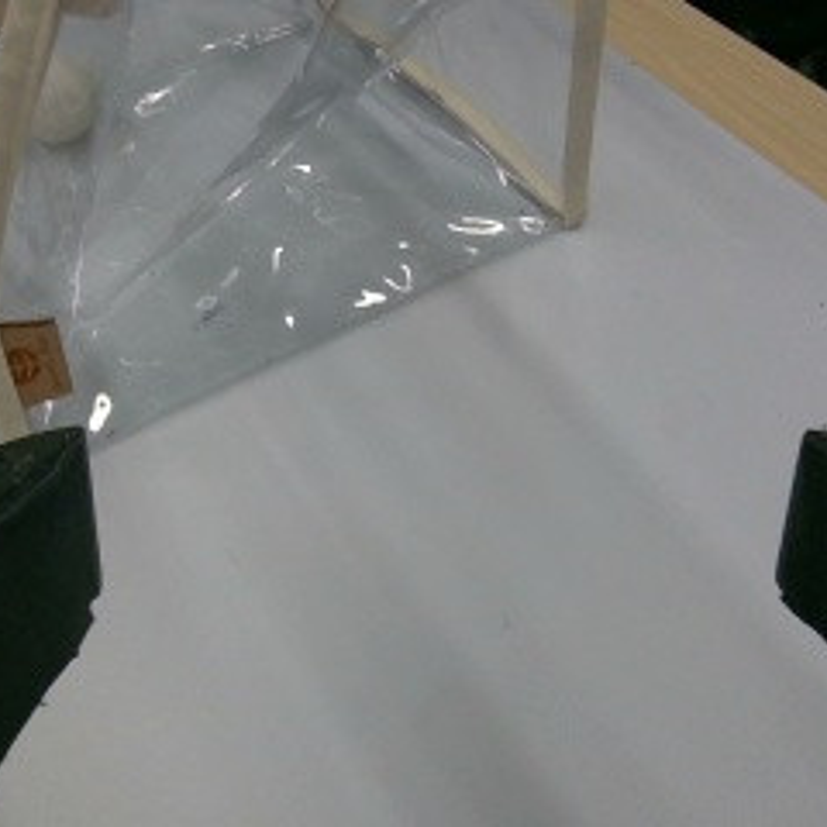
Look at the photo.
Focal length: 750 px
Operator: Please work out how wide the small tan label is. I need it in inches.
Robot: 0.7 inches
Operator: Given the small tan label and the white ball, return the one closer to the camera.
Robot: the small tan label
